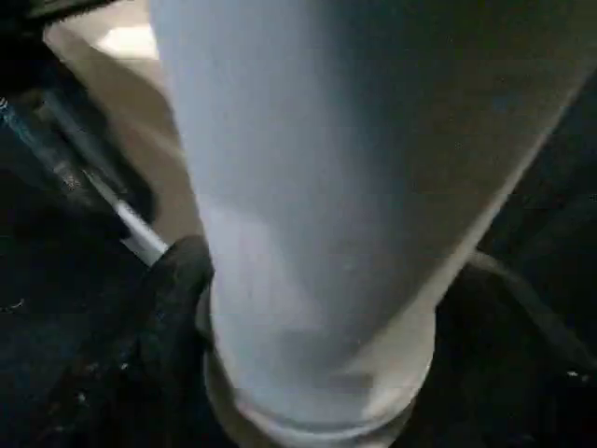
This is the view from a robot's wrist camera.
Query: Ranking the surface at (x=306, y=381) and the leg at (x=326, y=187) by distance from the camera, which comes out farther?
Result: The surface at (x=306, y=381).
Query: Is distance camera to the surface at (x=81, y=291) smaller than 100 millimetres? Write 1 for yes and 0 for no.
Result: 0
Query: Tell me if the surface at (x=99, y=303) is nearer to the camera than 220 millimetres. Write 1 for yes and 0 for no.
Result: 1
